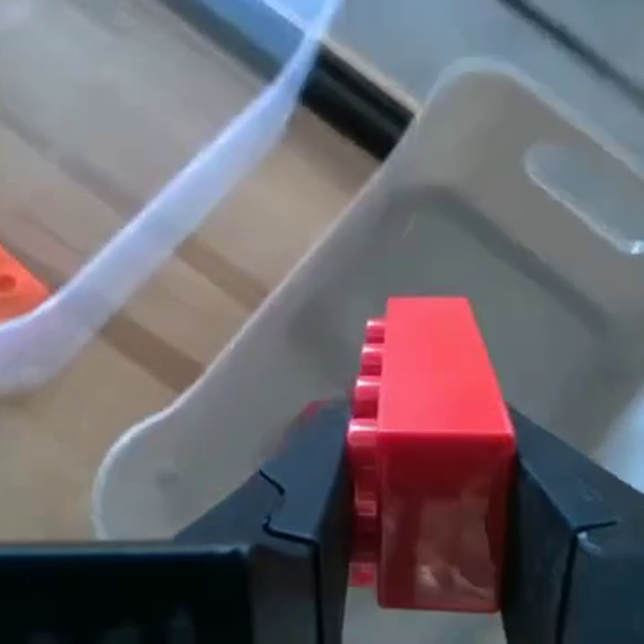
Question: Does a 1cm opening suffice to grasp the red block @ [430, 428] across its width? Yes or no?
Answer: No

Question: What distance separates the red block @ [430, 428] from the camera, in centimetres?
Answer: 8.1cm

